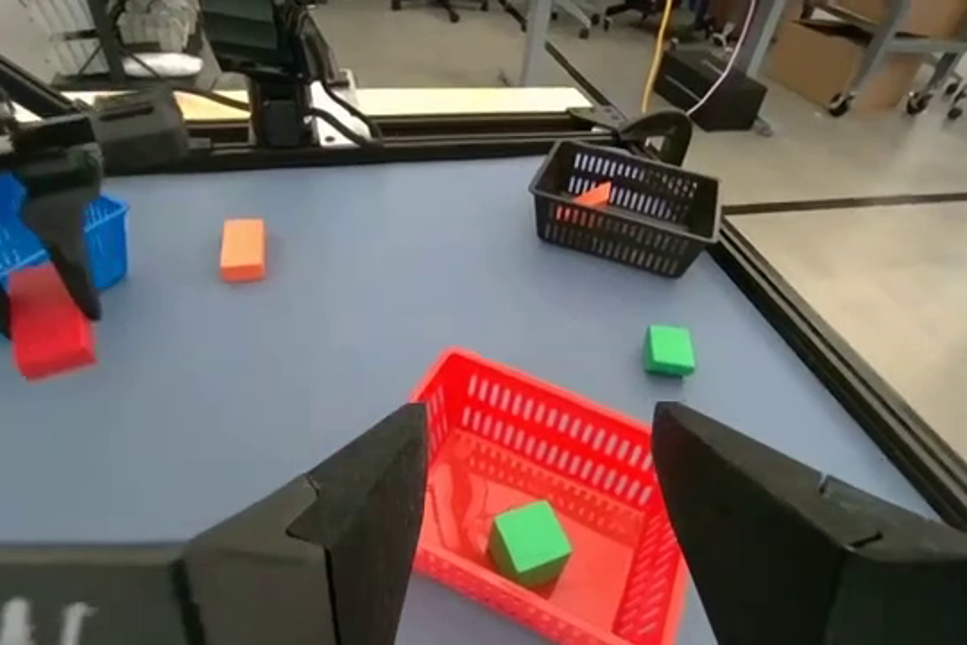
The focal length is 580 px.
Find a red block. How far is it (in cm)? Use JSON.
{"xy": [54, 346], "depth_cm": 27.2}
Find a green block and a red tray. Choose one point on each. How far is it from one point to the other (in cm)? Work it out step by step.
Green block: pixel (530, 549), depth ≈ 27.2 cm
Red tray: pixel (527, 445), depth ≈ 33.6 cm
Offset in the image plane ≈ 3.6 cm
Depth offset = 33.6 − 27.2 = 6.4 cm
Straight-line distance = √(offset in the image plane² + depth offset²) = √(3.6² + 6.4²) = 7.3 cm
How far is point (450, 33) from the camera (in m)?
3.28
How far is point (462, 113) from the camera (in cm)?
63.5
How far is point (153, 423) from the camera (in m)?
0.34
